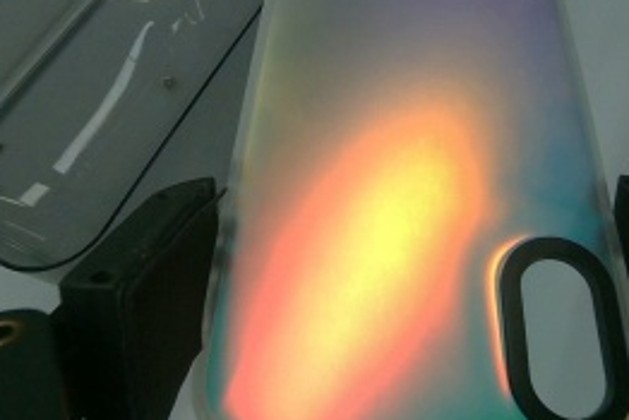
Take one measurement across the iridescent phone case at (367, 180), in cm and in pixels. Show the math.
Real size ≈ 6.6 cm
Edge pixels: (234, 180), (601, 180)
Size in the image = 601 − 234 = 367 px
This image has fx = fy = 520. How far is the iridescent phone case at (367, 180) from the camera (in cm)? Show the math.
Distance from the camera = focal length × real size / size in the image = 520 × 6.6 / 367 = 9.4 cm
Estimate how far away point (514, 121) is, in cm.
9.8
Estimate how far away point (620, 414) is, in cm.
7.3
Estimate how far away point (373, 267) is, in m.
0.09
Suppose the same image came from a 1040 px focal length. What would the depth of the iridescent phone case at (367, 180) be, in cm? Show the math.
Distance from the camera = focal length × real size / size in the image = 1040 × 6.6 / 367 = 18.7 cm
